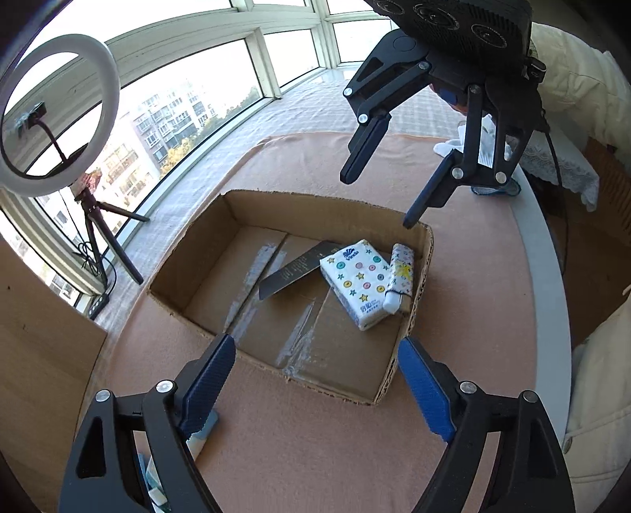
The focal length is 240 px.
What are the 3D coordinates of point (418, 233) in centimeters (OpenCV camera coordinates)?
(8.9, -3.2, 20.1)

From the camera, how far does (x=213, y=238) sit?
10.87 inches

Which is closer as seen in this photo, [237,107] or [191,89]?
[191,89]

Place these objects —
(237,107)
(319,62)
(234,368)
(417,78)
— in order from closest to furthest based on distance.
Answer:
(417,78) < (234,368) < (237,107) < (319,62)

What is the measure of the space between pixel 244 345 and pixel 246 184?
287 mm

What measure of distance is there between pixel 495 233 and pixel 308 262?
233 millimetres

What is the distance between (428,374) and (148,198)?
2.033 ft

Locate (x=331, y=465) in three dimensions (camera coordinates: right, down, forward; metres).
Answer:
(0.011, 0.158, 0.149)

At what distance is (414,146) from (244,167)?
328 mm

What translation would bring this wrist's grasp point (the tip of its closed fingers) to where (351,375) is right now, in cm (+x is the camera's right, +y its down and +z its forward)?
(3.0, 5.4, 5.9)

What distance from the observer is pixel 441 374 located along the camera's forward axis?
7.6 cm

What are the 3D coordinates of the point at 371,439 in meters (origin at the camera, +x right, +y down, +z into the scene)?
(0.044, 0.135, 0.157)

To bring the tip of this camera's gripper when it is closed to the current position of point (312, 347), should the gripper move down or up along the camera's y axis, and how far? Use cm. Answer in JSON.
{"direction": "down", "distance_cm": 3.5}

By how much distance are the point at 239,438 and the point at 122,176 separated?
57.0 centimetres

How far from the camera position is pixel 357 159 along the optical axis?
0.139 m

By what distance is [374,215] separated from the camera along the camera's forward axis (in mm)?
211

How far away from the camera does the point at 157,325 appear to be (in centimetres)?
26.4

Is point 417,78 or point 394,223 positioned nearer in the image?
point 417,78

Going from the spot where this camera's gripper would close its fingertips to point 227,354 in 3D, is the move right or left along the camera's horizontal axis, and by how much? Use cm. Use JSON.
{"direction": "left", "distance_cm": 3.8}

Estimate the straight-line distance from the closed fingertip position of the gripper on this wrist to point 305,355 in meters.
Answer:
0.088

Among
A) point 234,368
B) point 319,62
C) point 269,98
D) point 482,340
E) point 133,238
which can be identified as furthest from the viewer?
point 319,62

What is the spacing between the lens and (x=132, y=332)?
0.265 m

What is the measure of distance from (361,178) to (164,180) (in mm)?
487

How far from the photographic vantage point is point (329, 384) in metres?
0.188

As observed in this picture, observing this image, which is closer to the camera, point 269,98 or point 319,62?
point 269,98

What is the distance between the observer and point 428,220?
0.271 meters

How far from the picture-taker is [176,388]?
65mm
